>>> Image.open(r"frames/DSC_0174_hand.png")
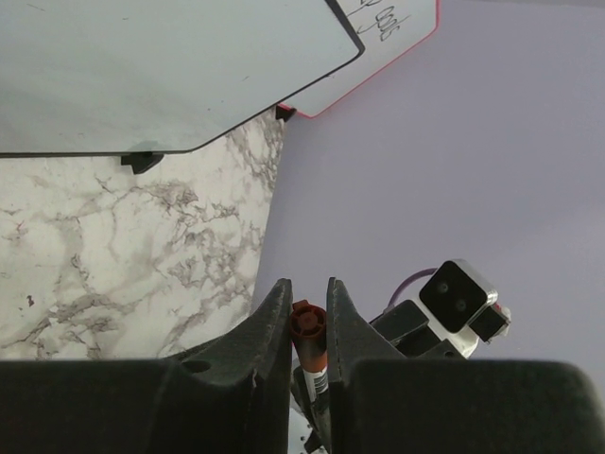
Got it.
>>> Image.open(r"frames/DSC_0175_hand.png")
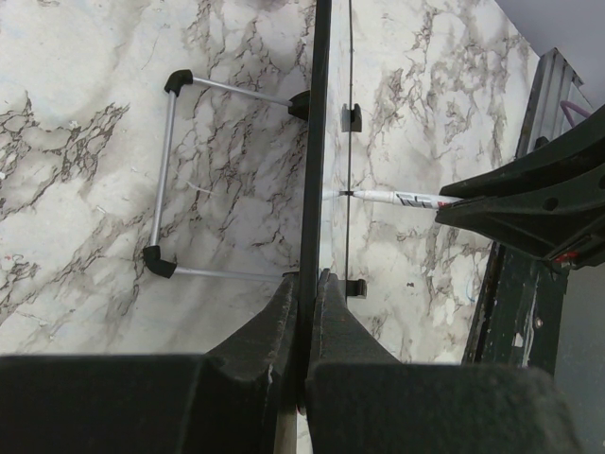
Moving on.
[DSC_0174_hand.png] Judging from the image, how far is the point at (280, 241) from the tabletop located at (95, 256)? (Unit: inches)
19.5 in
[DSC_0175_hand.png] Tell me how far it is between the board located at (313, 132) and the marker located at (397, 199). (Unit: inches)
6.8 in
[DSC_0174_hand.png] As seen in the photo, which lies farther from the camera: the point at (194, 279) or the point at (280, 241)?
the point at (280, 241)
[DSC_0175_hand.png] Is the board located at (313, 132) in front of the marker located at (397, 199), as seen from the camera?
yes
